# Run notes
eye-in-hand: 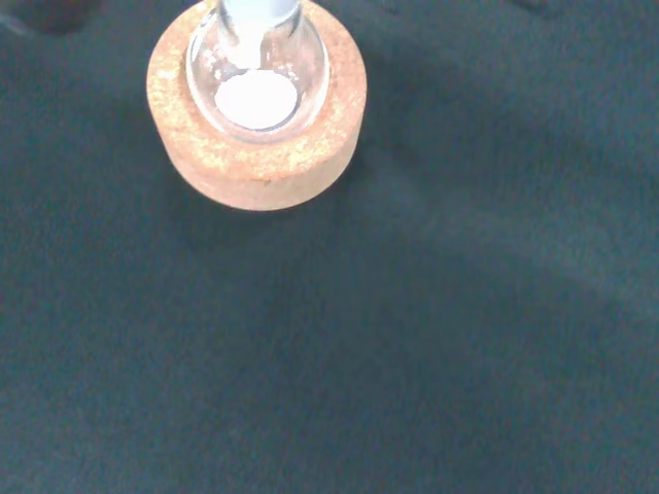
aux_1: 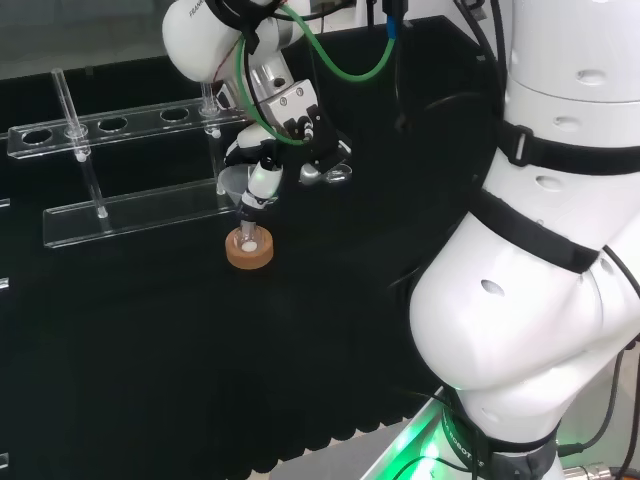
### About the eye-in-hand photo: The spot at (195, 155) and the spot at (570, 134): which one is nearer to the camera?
the spot at (195, 155)

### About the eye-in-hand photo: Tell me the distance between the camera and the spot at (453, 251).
The spot at (453, 251) sits about 240 mm away.

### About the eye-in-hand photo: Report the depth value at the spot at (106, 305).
I'd say 224 mm.

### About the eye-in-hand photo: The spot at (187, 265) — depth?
Close to 231 mm.

